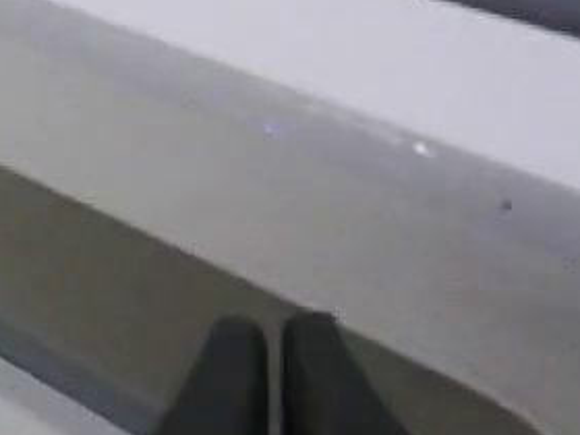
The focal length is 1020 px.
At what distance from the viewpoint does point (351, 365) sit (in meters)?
0.104

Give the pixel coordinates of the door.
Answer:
[133,54]

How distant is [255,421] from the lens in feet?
0.319

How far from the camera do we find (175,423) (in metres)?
0.093

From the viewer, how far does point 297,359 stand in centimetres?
10.5
